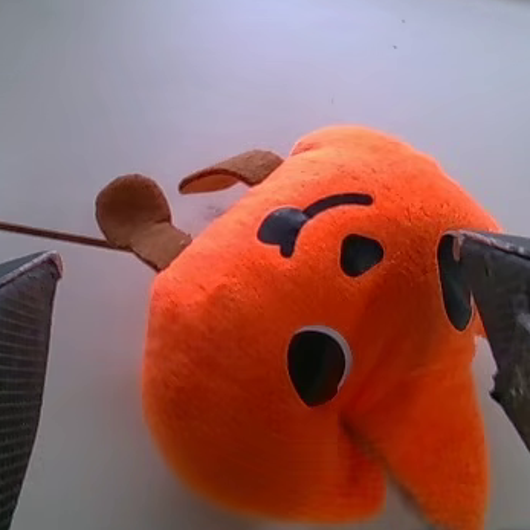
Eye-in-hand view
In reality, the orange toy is 6.5 centimetres wide.
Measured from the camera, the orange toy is 11.2 centimetres away.
